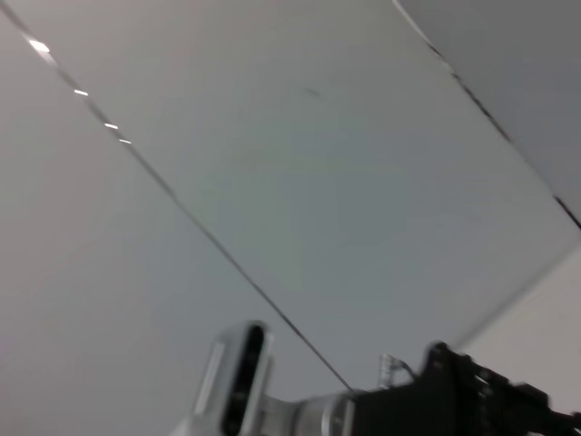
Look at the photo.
Comparing the surface at (425, 256) and the surface at (519, 356), the more distant object is the surface at (425, 256).
Measured in 3D, the distance from the surface at (104, 324) to the surface at (320, 95) is 0.432 metres.
In camera coordinates, the surface at (104, 324) has a depth of 0.754 metres.
As the crow flies, the surface at (296, 206) to the surface at (519, 356) is 0.341 metres.
Judging by eye, the surface at (320, 95) is 0.767 metres from the camera.
Between the surface at (522, 60) and the surface at (296, 206), the one closer to the camera is the surface at (522, 60).
Measured from the camera, the surface at (71, 185) is 0.740 metres away.
